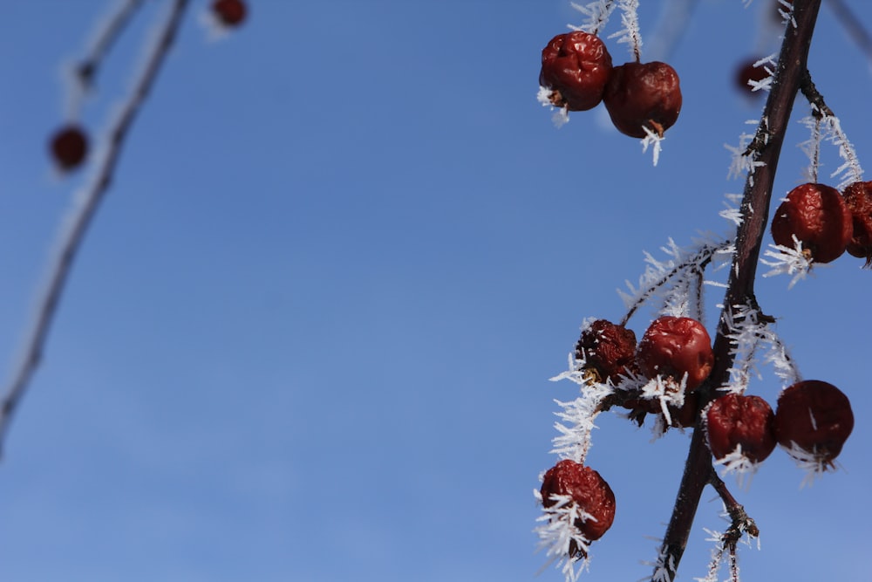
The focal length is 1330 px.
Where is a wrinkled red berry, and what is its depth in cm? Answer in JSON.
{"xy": [814, 419], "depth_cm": 20.6}
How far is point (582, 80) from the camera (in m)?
0.230
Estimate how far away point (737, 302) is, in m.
0.223
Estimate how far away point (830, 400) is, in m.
0.207
